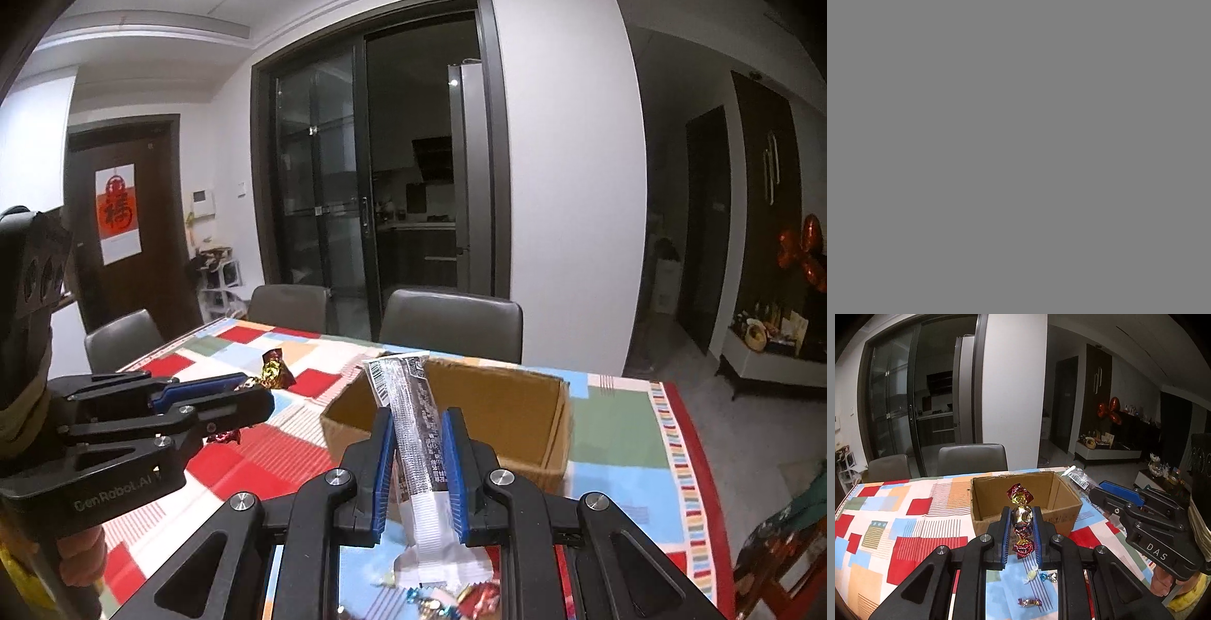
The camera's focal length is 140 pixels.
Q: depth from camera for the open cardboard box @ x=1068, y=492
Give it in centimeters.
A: 35 centimeters
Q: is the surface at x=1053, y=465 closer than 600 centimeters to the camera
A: Yes
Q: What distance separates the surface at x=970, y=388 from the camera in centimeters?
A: 114 centimeters
